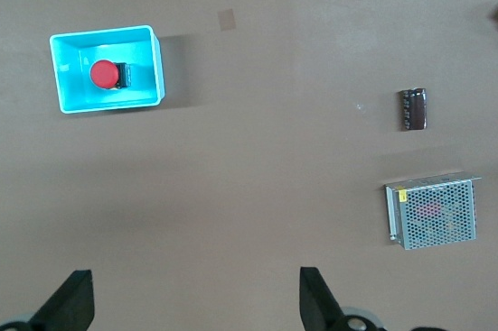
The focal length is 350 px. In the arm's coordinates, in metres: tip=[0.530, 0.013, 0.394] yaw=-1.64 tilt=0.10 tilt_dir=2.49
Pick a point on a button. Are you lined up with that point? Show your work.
Button: pixel (106, 73)
Going straight down, the gripper lands at: (227, 140)
Gap right in the picture ~ -0.162 m
Gap up in the picture ~ 0.107 m
Picture right, in the arm's axes = (cos(yaw), sin(yaw)) = (cos(-1.64), sin(-1.64)) = (-0.069, -0.998)
Picture up, in the arm's axes = (-sin(yaw), cos(yaw)) = (0.998, -0.069)
Move = gap right * picture right + gap up * picture up = -0.162 * (-0.069, -0.998) + 0.107 * (0.998, -0.069) = (0.118, 0.154) m
Goal = tip + move = (0.530, 0.013) + (0.118, 0.154) = (0.648, 0.167) m
Length of the move = sqrt(0.118**2 + 0.154**2) = 0.194 m
Lined up (within 0.02 m)? 0.194 >= 0.02, so no
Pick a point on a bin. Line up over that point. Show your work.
Bin: pixel (73, 100)
Going straight down, the gripper lands at: (227, 140)
Gap right in the picture ~ -0.227 m
Gap up in the picture ~ 0.070 m
Picture right, in the arm's axes = (cos(yaw), sin(yaw)) = (cos(-1.64), sin(-1.64)) = (-0.069, -0.998)
Picture up, in the arm's axes = (-sin(yaw), cos(yaw)) = (0.998, -0.069)
Move = gap right * picture right + gap up * picture up = -0.227 * (-0.069, -0.998) + 0.070 * (0.998, -0.069) = (0.086, 0.222) m
Goal = tip + move = (0.530, 0.013) + (0.086, 0.222) = (0.616, 0.235) m
Length of the move = sqrt(0.086**2 + 0.222**2) = 0.238 m
Lined up before the move (within 0.02 m)? 0.238 >= 0.02, so no
